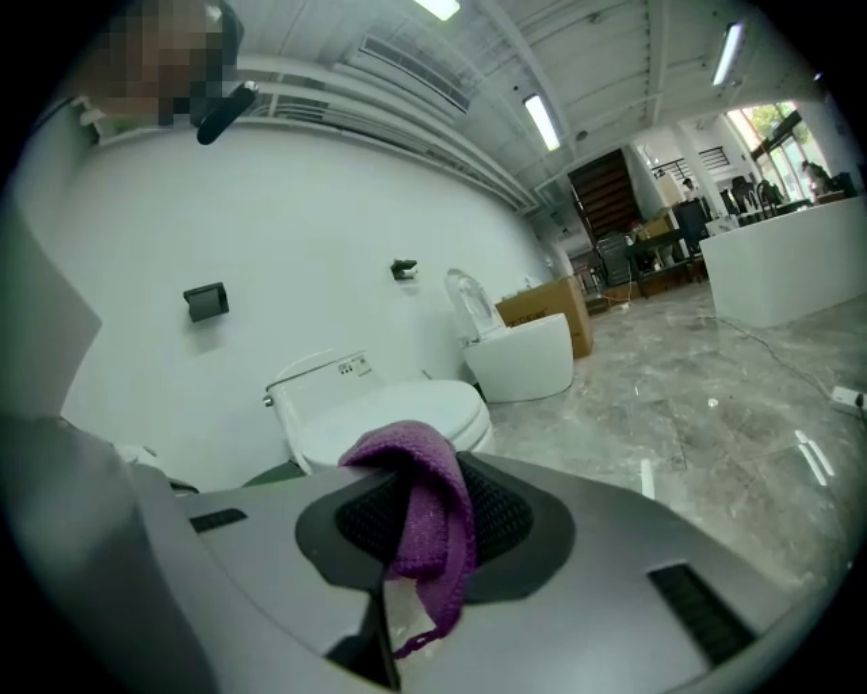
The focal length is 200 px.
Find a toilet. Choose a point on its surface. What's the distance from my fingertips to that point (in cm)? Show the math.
Where the fingertips would meet: at (424, 444), depth ≈ 10.7 cm
Toilet: at (524, 362), depth ≈ 113.6 cm
Forward = object depth − fingertip depth = 113.6 − 10.7 = 102.9 cm
Right of the fingertips ≈ 51.5 cm
Down from the fingertips ≈ 3.0 cm
Straight-line distance = √(forward² + right² + down²) = √(102.9² + 51.5² + 3.0²) = 115.1 cm
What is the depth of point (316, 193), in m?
1.037
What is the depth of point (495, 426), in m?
1.058
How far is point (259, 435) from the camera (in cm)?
67.2
